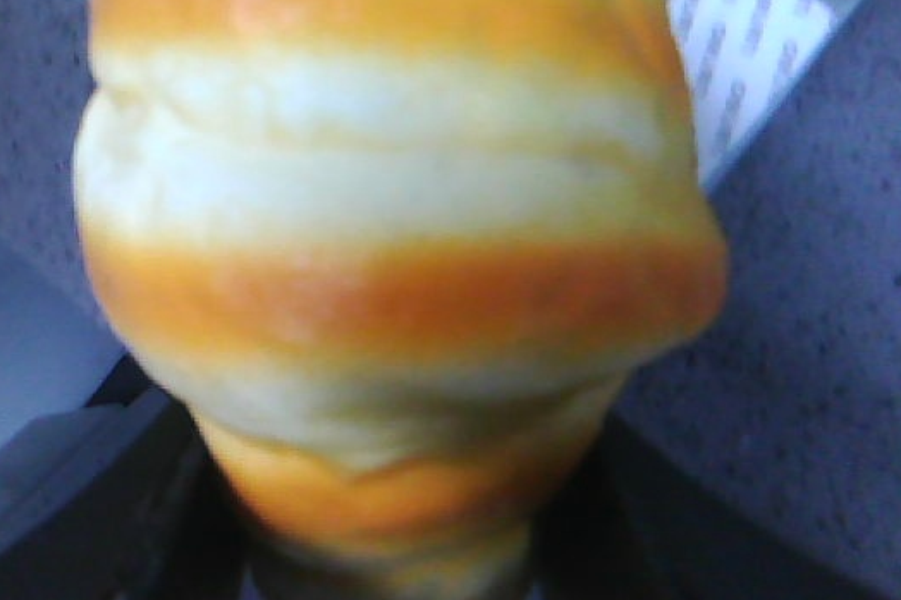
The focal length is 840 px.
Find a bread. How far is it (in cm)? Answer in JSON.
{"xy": [396, 219], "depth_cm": 6.4}
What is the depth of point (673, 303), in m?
0.076
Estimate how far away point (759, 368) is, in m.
0.218
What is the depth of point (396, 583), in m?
0.080
